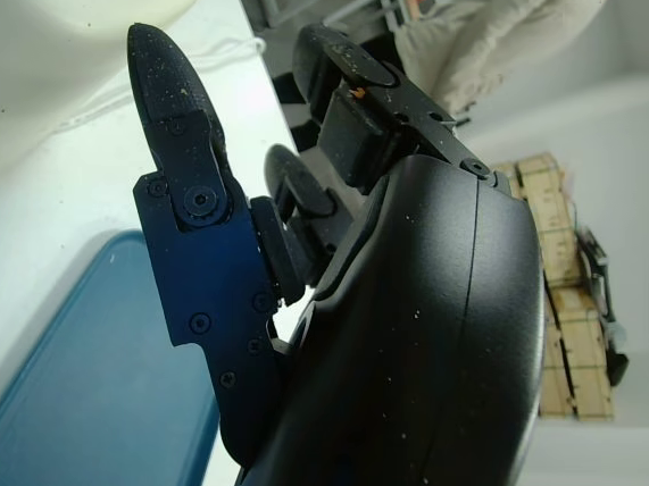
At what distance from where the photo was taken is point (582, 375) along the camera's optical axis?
2.617 meters

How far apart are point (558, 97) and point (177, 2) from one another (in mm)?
3658

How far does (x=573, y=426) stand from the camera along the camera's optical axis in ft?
9.097

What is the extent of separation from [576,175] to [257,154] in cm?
326.6

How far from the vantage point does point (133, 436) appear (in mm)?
242

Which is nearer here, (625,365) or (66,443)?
(66,443)

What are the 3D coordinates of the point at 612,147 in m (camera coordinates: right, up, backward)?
(2.265, 0.760, -2.810)

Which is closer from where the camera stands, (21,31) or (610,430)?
(21,31)

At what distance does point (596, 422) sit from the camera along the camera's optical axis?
2.734 meters

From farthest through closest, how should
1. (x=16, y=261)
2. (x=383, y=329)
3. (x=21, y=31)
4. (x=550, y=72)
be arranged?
(x=550, y=72) → (x=16, y=261) → (x=21, y=31) → (x=383, y=329)

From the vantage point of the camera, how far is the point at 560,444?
281.2 cm

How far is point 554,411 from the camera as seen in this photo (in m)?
2.749

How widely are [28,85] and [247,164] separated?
32.7 cm

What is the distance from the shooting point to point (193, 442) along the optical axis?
11.20 inches

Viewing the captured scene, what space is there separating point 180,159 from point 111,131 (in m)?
0.257

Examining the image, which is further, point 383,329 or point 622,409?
point 622,409

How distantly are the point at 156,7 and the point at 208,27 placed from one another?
35.7 cm

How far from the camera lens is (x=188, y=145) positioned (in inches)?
3.03

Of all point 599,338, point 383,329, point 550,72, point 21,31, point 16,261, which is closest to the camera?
point 383,329

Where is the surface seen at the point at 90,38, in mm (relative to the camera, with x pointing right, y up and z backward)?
(-78, 69, -106)

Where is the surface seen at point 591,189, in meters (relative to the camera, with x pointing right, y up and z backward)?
(2.140, 0.436, -2.875)

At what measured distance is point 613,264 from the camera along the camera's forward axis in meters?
2.862

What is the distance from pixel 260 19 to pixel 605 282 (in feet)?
9.716
